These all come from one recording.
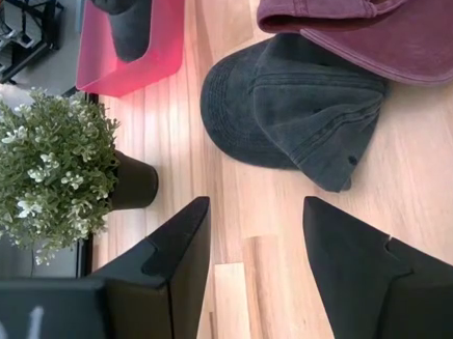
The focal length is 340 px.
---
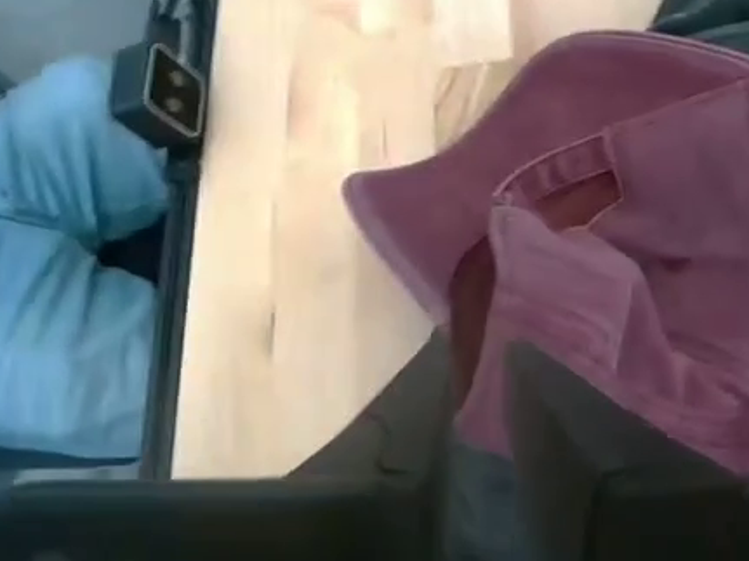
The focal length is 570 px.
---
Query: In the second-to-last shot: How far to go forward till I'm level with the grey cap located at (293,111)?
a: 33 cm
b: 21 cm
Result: b
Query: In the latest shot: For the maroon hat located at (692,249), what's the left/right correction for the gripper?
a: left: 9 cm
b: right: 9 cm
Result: b
